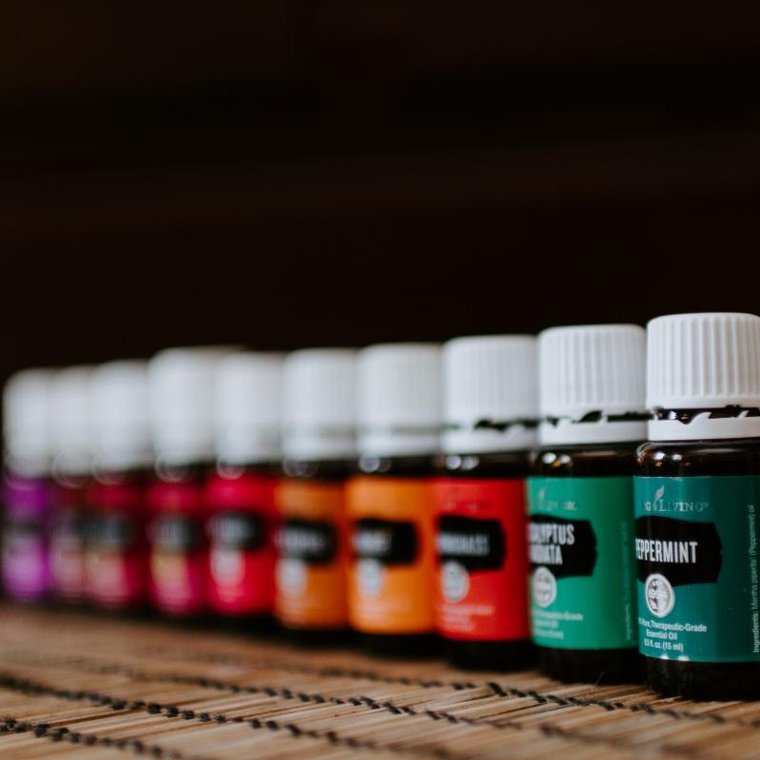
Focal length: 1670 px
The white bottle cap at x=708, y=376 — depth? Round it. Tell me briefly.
The white bottle cap at x=708, y=376 sits about 0.31m away.
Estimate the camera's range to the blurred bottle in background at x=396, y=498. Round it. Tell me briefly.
About 0.37m from the camera.
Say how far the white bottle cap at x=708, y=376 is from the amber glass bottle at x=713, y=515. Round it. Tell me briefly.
Roughly 0.03m.
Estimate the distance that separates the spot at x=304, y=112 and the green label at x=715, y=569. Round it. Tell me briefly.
Just about 0.20m.
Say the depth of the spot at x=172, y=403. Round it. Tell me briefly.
The depth is 0.45m.
